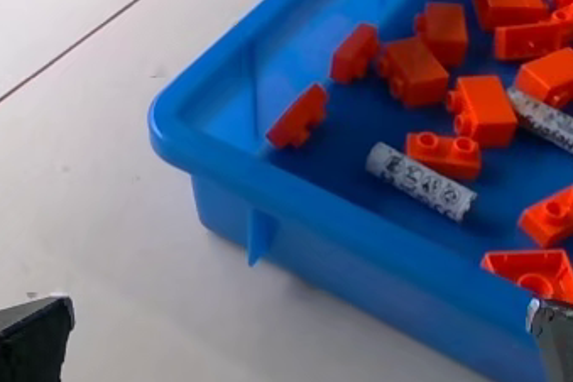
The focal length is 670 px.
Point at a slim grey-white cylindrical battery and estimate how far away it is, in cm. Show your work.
Location: (438, 191)
Opposite edges: (368, 154), (468, 208)
Apparent size = √((468 − 368)² + (208 − 154)²) = 114 px
Actual size ≈ 4.5 cm
Distance = focal length × actual size ÷ apparent size = 670 × 4.5 ÷ 114 = 26.4 cm
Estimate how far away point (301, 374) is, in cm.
23.2
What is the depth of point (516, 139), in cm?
28.8
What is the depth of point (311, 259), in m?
0.23
